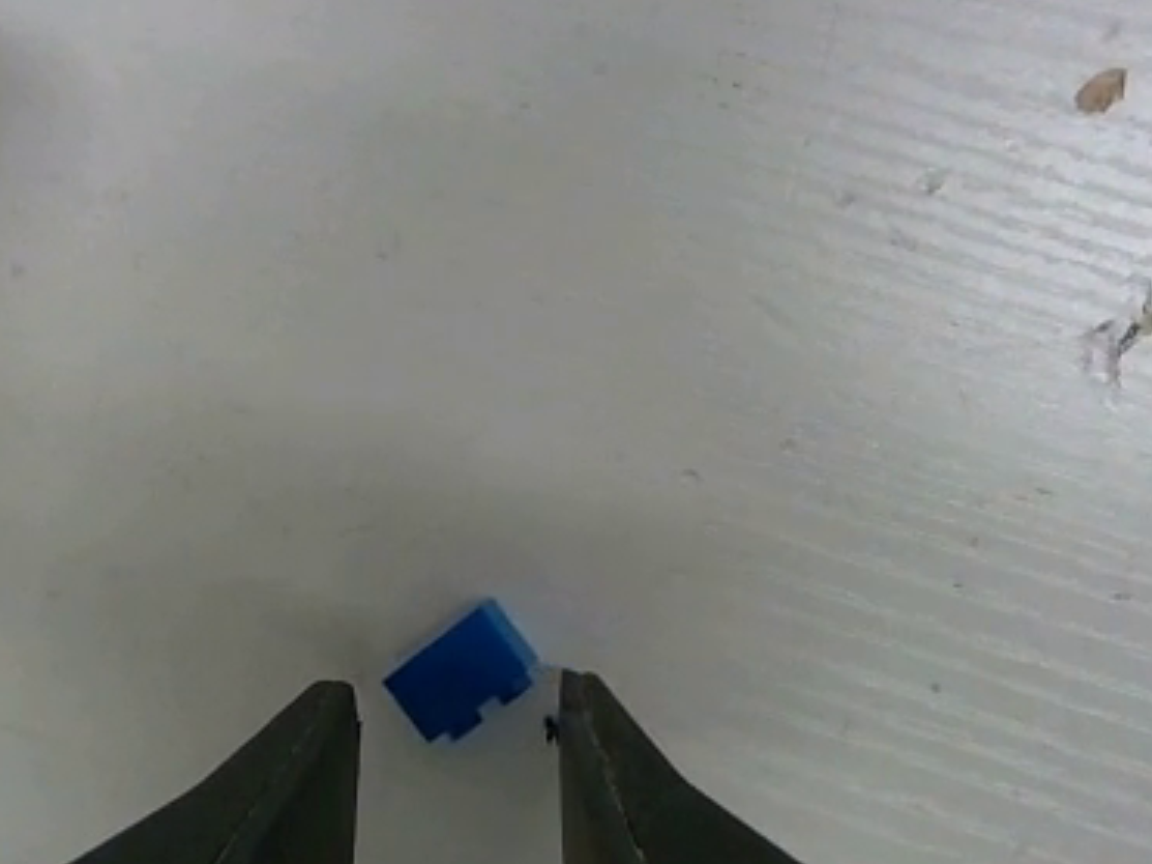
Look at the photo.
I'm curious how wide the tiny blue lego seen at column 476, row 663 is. About 1.0 cm
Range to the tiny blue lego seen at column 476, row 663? About 15.3 cm
